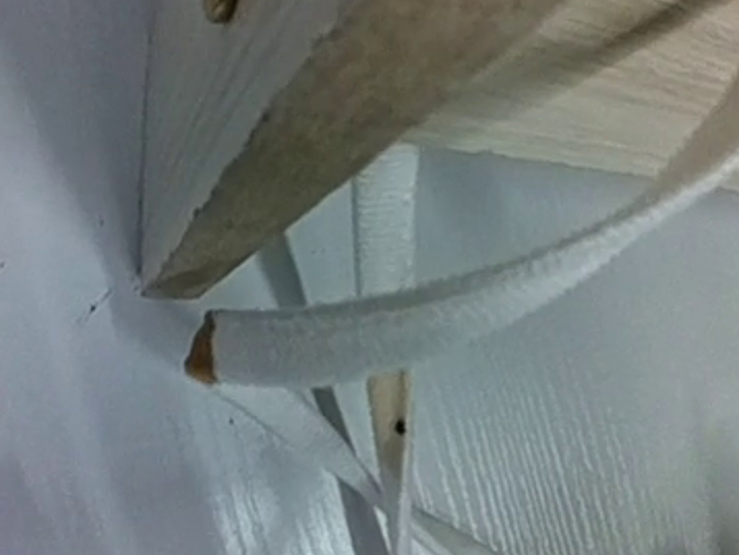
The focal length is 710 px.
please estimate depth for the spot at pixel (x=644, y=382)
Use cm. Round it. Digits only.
21

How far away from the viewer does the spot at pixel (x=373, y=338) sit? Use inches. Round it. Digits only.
3

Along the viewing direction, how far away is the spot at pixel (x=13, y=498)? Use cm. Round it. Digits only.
14

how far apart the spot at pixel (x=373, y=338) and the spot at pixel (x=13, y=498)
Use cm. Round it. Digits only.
10

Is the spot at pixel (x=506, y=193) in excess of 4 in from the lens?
Yes

